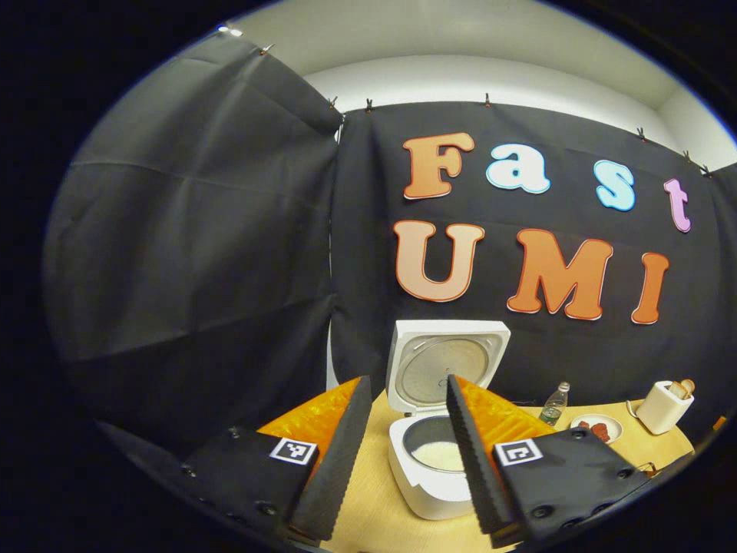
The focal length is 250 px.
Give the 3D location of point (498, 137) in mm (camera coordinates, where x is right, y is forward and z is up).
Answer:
(463, 686, 605)

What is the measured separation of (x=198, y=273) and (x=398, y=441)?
0.573 m

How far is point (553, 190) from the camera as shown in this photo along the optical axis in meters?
0.605

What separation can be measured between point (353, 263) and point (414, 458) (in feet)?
2.577

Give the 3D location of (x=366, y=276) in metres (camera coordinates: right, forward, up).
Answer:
(-0.008, 0.962, 0.002)

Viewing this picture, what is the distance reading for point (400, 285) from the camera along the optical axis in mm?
884

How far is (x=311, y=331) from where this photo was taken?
898 mm

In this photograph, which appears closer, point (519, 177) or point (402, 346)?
point (402, 346)

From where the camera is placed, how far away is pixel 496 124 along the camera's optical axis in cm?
68.6

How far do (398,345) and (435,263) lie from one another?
51.2 cm

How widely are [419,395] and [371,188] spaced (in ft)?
2.788

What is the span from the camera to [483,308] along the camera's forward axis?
73.1 cm

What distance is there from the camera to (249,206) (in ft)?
1.974

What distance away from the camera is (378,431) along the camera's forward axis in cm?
56.4

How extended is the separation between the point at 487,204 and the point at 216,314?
88.1 cm

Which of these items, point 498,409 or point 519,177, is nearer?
point 498,409

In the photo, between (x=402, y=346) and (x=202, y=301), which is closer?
(x=402, y=346)

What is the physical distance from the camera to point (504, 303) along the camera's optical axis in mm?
699

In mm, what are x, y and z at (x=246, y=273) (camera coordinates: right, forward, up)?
(-334, 607, 11)

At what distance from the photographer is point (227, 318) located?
0.551 metres

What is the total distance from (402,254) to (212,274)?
618 mm

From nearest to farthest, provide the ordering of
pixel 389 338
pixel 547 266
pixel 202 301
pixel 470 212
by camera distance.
pixel 202 301 < pixel 547 266 < pixel 470 212 < pixel 389 338

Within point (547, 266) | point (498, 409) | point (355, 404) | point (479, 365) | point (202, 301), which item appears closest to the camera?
point (498, 409)
